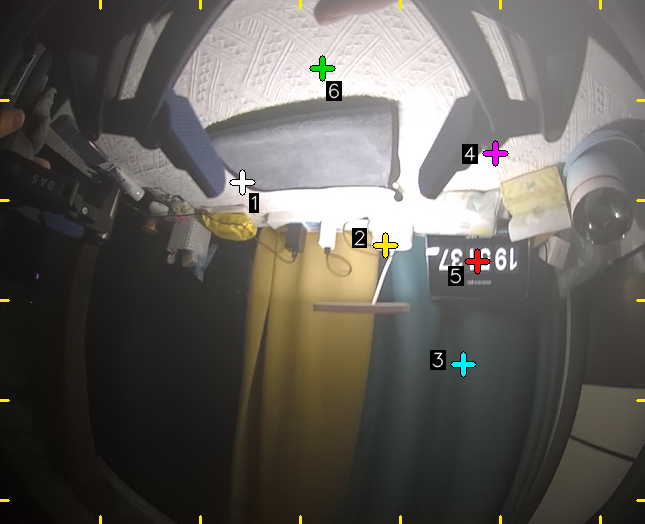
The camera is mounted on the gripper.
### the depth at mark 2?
54.9 centimetres

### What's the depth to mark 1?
45.8 centimetres

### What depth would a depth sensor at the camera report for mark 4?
28.6 centimetres

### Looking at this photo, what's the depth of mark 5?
48.0 centimetres

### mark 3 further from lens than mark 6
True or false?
True

